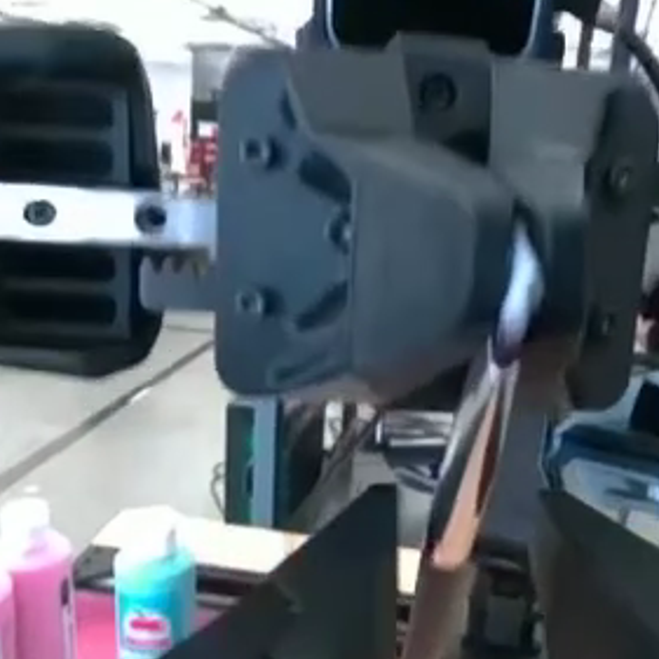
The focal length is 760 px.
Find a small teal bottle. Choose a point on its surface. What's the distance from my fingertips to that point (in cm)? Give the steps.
Where the fingertips would meet: pixel (471, 535), depth ≈ 11.0 cm
Small teal bottle: pixel (153, 564), depth ≈ 47.3 cm
Ahead = object depth − fingertip depth = 47.3 − 11.0 = 36.3 cm
Right of the fingertips ≈ -16.4 cm
Down from the fingertips ≈ 8.2 cm
Total distance = √(ahead² + right² + down²) = √(36.3² + (-16.4)² + 8.2²) = 40.7 cm
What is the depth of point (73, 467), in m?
3.03
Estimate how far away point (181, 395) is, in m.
3.98
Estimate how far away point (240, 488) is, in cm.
212.4
